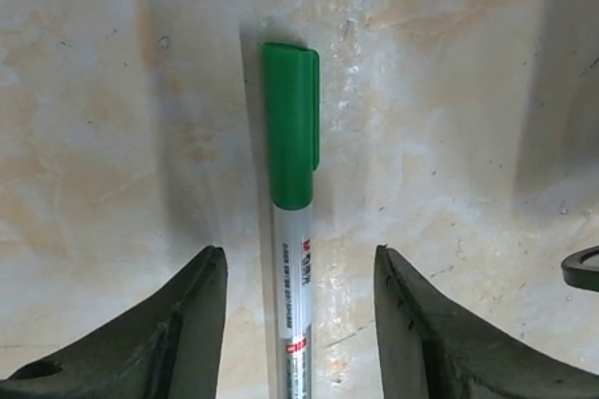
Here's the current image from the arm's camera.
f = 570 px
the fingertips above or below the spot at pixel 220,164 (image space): below
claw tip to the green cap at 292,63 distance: 52 millimetres
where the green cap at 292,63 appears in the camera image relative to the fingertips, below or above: above
